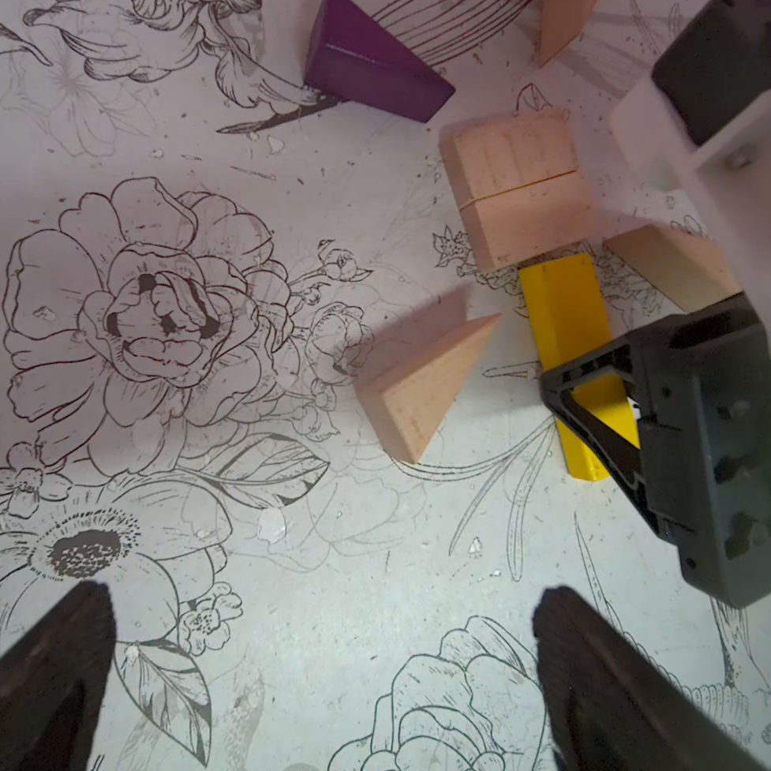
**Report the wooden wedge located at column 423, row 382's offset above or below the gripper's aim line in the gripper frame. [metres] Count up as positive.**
-0.021

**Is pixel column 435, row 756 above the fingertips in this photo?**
no

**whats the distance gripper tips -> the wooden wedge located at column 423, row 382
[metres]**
0.110

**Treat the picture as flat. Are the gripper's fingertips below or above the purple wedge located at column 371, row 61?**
below

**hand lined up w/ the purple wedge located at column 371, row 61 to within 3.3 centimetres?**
no

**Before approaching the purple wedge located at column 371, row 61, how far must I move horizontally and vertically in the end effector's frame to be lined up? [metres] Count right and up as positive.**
[0.017, 0.078]

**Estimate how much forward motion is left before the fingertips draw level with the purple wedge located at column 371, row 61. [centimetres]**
16.5

